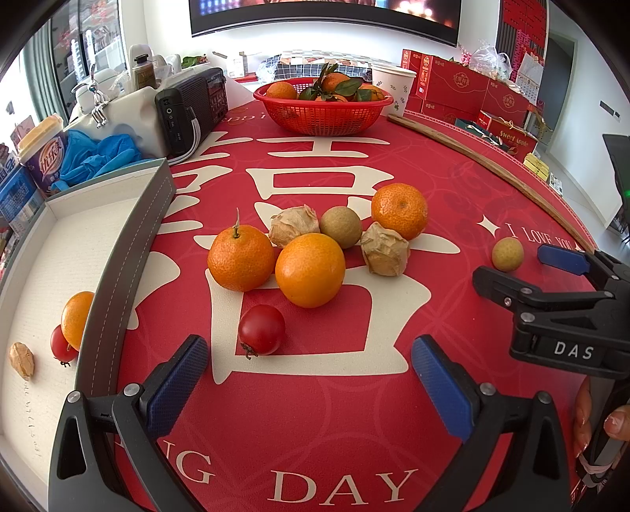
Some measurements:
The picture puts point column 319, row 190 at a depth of 18.5 cm.
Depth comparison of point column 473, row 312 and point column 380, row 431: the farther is point column 473, row 312.
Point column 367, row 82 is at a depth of 109.7 cm.
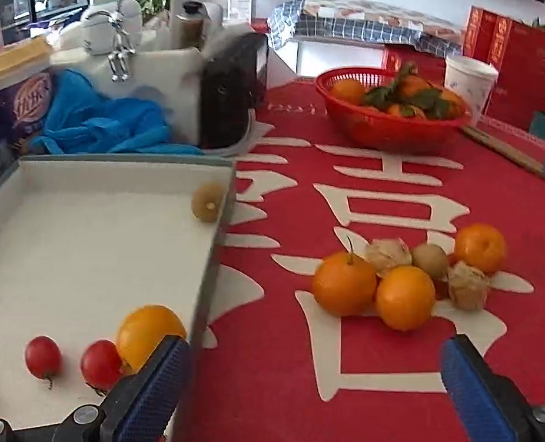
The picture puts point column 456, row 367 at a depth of 9.0 cm.
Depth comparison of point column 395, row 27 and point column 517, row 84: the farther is point column 395, row 27.
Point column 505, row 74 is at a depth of 112.7 cm.
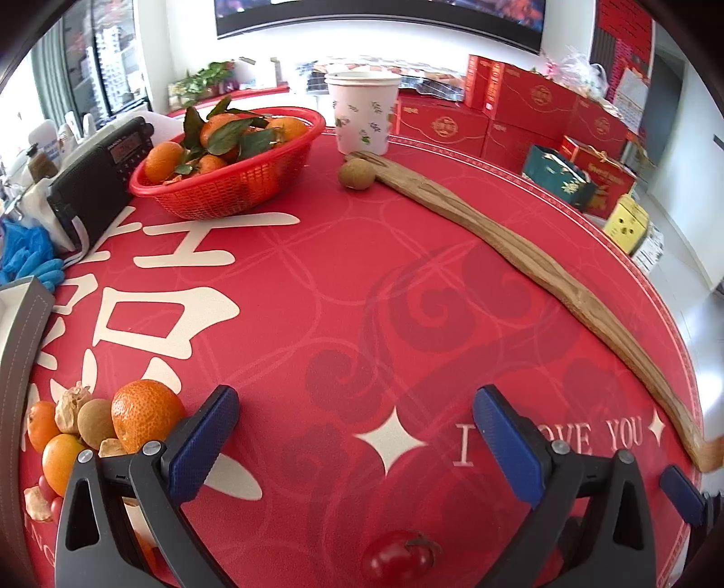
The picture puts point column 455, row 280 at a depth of 15.2 cm.
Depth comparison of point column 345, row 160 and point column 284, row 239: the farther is point column 345, row 160.
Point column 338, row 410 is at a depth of 11.1 cm.
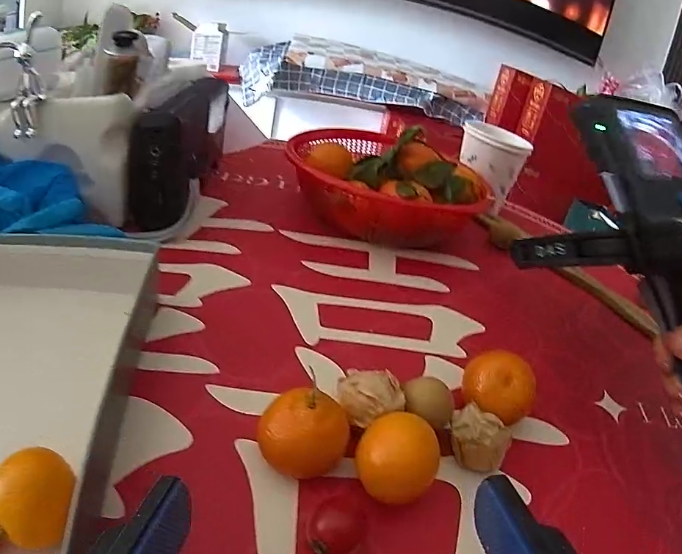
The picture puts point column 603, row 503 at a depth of 17.8 cm.
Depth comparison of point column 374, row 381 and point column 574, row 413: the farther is point column 574, row 413.
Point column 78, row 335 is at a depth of 20.0 cm.
